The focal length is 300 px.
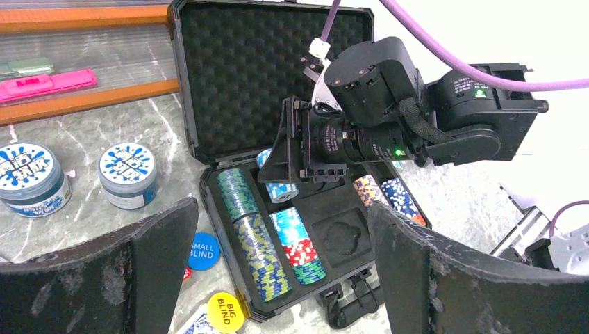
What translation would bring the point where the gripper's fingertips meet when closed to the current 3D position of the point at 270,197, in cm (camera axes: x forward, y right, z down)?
(25.8, -2.5, 2.1)

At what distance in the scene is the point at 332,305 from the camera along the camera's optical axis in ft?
1.286

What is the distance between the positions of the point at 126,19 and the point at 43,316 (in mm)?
407

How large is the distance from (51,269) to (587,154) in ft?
2.823

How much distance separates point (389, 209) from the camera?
124 millimetres

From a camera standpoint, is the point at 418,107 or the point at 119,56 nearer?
the point at 418,107

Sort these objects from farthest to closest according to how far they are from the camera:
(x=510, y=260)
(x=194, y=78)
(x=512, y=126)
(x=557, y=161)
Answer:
(x=557, y=161), (x=510, y=260), (x=194, y=78), (x=512, y=126)

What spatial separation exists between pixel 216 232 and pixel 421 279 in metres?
0.353

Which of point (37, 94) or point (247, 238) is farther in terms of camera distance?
point (37, 94)

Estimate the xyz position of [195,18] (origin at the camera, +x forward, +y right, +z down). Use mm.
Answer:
(375, -124, -189)

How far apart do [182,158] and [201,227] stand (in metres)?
0.116

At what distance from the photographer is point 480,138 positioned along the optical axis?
0.235 meters

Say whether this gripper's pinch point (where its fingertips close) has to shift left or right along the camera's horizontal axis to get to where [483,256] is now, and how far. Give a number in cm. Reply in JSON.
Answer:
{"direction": "right", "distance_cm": 5.7}

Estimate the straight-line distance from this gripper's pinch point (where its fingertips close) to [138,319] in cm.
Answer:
7.6

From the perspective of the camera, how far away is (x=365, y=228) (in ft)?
1.524

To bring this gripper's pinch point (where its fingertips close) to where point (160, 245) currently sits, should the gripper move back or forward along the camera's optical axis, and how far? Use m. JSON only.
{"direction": "back", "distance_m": 0.042}

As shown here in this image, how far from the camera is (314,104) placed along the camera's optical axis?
13.81 inches

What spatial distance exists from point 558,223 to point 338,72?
2.459 ft

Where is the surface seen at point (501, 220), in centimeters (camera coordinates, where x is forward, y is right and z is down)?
(65.5, 45.8, 11.3)

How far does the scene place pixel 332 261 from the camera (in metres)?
0.419

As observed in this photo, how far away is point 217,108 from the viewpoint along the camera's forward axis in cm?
42.5

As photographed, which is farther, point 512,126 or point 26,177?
point 26,177

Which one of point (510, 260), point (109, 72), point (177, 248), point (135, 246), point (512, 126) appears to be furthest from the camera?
point (510, 260)

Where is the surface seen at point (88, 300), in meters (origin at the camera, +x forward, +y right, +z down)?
(0.071, -0.049, 0.031)

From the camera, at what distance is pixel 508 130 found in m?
0.238

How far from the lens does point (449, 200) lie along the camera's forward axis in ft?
2.065

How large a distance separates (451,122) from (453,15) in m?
0.637
